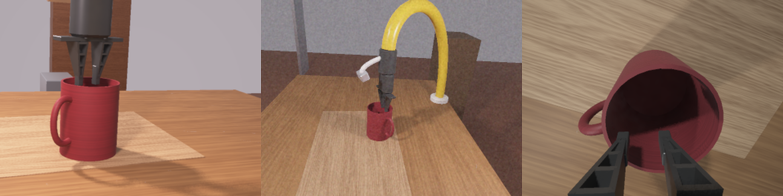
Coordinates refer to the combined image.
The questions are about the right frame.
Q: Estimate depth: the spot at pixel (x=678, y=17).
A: 21.4 centimeters.
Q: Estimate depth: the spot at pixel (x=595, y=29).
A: 21.3 centimeters.
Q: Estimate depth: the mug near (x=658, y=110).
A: 24.6 centimeters.
